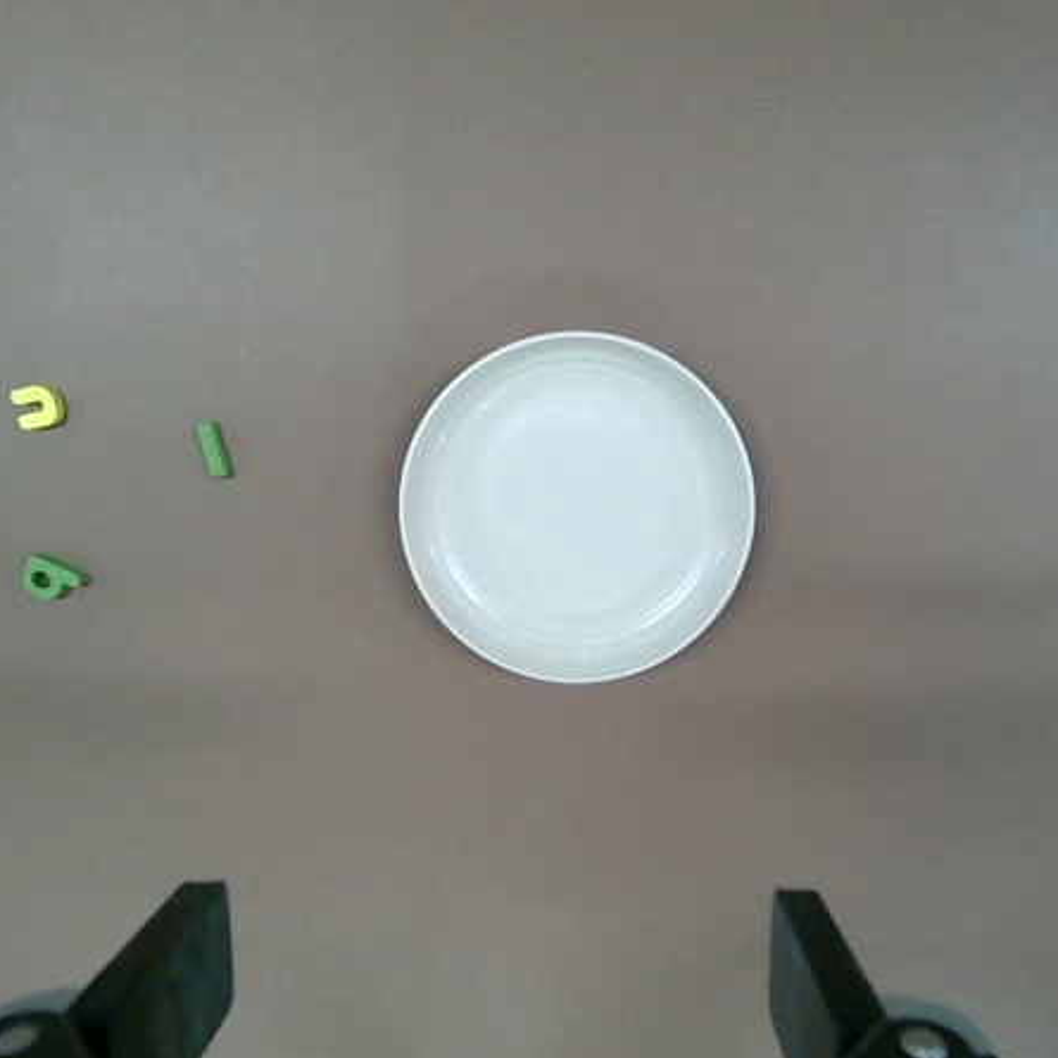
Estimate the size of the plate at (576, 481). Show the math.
Real size ≈ 19.7 cm
Opposite edges: (400, 506), (752, 506)
Apparent size = 752 - 400 = 352 px
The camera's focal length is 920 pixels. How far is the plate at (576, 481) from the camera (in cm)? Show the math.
Depth = focal length × real size / apparent size = 920 × 19.7 / 352 = 51.5 cm
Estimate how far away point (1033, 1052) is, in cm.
61.1
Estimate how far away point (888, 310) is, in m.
0.512
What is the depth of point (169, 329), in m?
0.519
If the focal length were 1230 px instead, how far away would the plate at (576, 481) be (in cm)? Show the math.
Depth = focal length × real size / apparent size = 1230 × 19.7 / 352 = 68.8 cm
